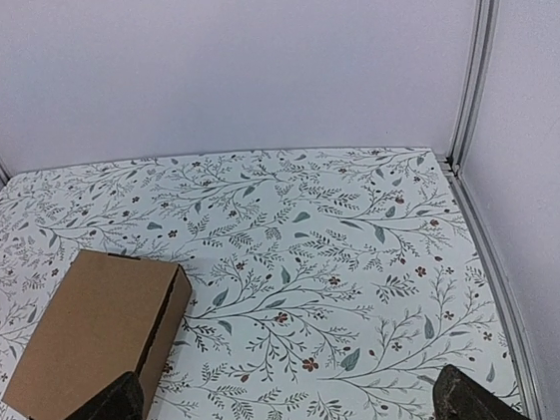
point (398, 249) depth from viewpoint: 19in
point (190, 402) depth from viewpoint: 14in
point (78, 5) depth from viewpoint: 20in
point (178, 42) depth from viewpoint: 22in
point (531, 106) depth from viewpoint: 15in
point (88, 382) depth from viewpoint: 12in
